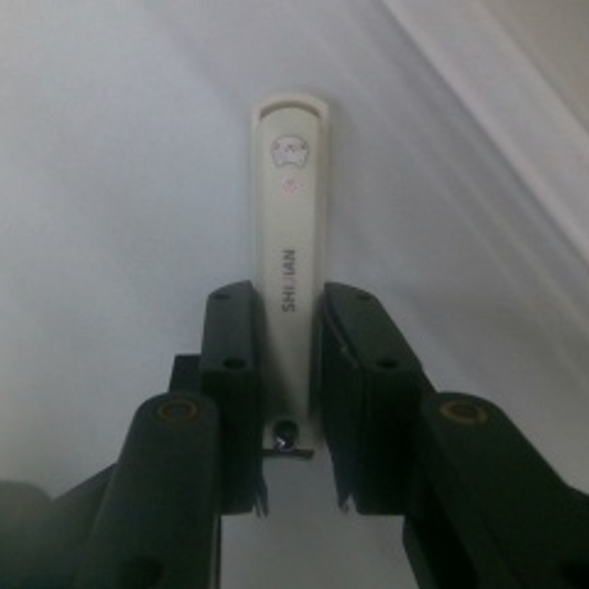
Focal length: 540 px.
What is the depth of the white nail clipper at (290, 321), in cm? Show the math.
Real span ≈ 6.5 cm
Opposite edges: (290, 94), (290, 450)
Span in pixels = 450 - 94 = 356 px
Distance = focal length * real span / span in pixels = 540 * 6.5 / 356 = 9.9 cm
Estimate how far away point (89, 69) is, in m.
0.117
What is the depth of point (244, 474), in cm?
7.6
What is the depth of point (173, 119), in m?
0.114
